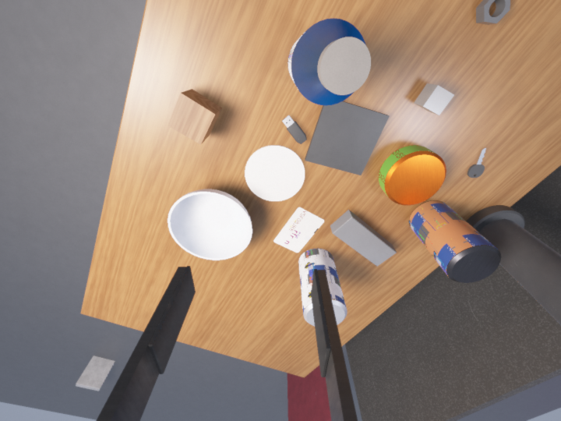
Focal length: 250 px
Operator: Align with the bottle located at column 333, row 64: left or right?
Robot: Hmm, right.
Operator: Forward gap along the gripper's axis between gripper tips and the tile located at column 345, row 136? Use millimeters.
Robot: 280 millimeters or so.
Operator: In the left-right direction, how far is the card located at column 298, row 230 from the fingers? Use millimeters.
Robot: Should be 41 millimeters to the right.
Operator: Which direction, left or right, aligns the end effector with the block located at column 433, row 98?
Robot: My answer: right.
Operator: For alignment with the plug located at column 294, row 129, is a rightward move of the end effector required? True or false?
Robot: true
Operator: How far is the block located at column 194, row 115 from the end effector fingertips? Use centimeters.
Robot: 26.1 centimeters from the fingertips.
